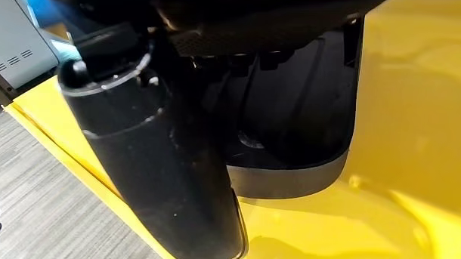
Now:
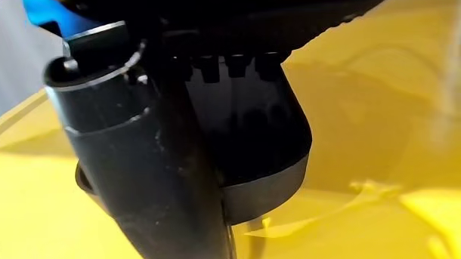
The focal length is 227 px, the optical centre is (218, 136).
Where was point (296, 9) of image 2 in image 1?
on the gripper
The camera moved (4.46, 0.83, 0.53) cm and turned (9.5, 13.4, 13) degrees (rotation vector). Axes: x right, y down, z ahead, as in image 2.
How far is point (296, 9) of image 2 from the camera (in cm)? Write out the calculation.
Same point in image 1: it moves with the camera, so can't triangulate
Depth ~ 5.3 cm
